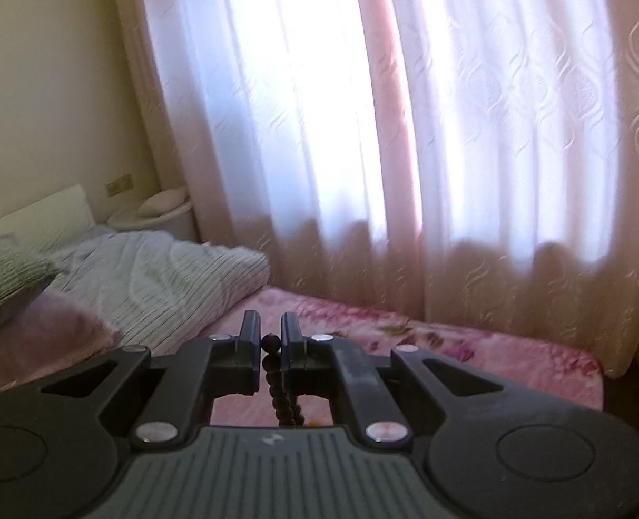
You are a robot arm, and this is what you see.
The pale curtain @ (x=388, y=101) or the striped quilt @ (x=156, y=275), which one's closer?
The striped quilt.

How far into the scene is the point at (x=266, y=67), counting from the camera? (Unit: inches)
54.8 in.

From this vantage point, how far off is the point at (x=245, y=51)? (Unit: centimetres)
140.2 cm.

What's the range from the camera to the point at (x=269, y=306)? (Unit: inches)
39.9 in.

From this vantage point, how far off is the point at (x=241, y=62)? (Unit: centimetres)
144.0 cm.

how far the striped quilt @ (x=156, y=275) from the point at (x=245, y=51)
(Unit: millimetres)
987 mm.

